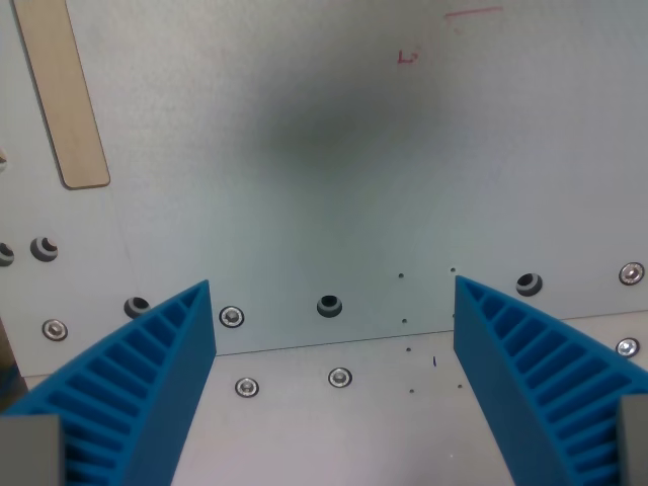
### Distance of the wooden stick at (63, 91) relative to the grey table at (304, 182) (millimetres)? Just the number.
155

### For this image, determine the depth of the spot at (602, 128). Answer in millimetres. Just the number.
387

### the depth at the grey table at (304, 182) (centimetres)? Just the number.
39.6

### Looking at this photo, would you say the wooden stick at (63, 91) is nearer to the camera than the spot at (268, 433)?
yes

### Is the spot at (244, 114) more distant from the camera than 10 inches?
yes

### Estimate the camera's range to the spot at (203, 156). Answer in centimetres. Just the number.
38.8

